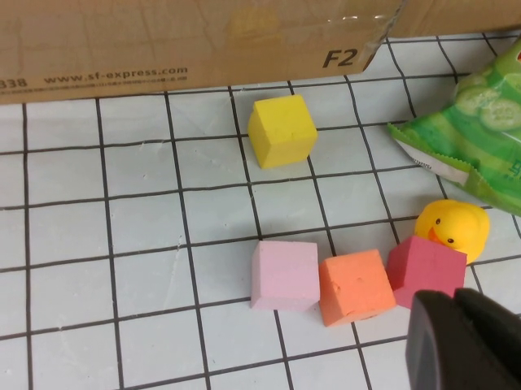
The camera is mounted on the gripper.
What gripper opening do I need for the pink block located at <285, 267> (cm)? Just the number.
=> 4
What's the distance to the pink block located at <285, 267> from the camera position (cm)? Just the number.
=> 30
